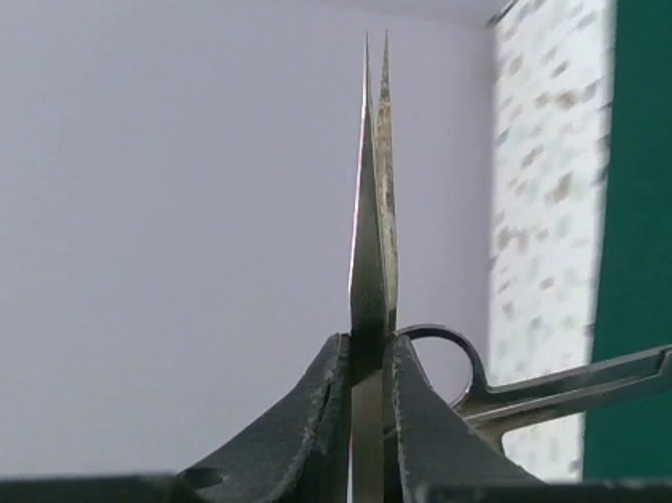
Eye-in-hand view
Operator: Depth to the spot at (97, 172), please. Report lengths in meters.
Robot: 0.554 meters.
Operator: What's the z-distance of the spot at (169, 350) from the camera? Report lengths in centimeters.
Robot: 55.6 centimeters.
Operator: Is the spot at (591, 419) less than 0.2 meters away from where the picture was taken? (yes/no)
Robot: No.
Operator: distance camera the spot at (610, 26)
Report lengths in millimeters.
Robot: 348 millimeters.
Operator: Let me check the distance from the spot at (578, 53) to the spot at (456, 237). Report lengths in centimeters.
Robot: 23.4 centimeters.
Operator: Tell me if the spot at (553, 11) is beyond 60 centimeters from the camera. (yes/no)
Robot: No.
